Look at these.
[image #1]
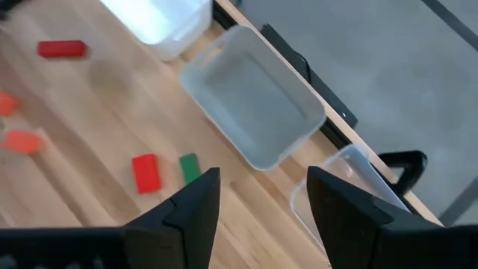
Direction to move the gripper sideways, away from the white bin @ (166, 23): right.
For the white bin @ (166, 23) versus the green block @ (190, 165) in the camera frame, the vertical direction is up.
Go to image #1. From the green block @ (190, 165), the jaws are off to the right as seen in the photo.
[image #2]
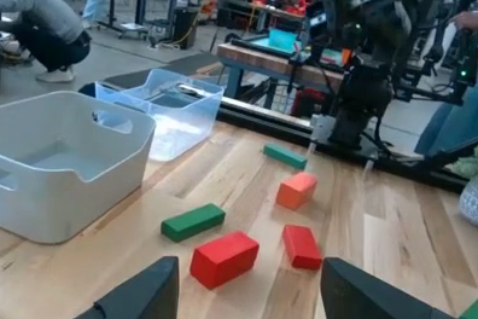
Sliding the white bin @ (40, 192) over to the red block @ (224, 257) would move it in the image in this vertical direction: down.
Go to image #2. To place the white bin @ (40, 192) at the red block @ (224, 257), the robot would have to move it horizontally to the right in the image.
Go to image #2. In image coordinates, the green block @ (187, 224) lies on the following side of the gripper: left.
